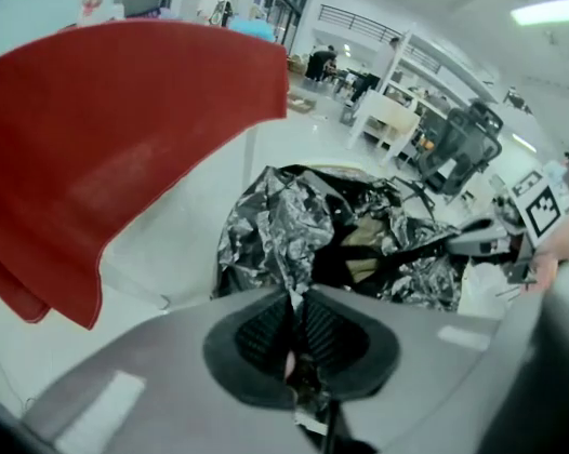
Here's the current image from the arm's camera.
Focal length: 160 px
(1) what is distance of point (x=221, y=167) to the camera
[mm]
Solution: 1164 millimeters.
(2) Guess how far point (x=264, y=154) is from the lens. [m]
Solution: 1.362 meters.
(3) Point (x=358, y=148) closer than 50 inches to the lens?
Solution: Nope.
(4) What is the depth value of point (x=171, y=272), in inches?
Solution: 27.4 inches.
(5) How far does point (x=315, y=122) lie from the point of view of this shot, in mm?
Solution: 2148 millimeters.
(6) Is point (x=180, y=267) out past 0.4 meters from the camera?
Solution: Yep.
